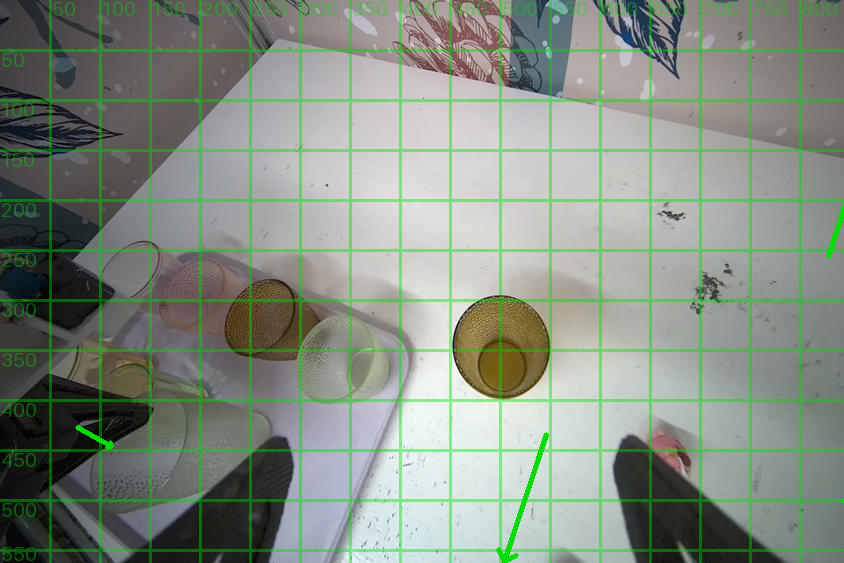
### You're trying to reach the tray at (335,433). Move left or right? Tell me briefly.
Left for the tray at (335,433).

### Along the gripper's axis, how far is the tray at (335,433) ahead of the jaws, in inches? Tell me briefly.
6.8 inches ahead.

